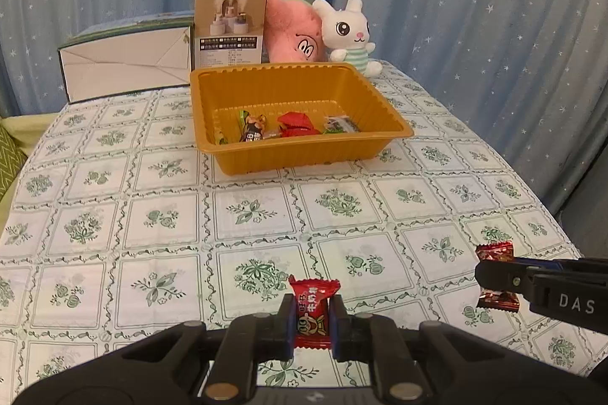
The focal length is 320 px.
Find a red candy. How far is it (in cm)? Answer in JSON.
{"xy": [312, 292], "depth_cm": 15.1}
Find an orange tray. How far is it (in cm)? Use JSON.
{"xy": [321, 90], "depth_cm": 50.3}
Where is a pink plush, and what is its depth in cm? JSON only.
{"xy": [293, 39], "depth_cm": 54.4}
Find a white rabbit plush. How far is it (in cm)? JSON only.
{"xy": [344, 27], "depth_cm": 52.5}
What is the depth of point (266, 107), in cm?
48.3
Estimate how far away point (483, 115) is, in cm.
96.7
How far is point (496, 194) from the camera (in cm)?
43.2
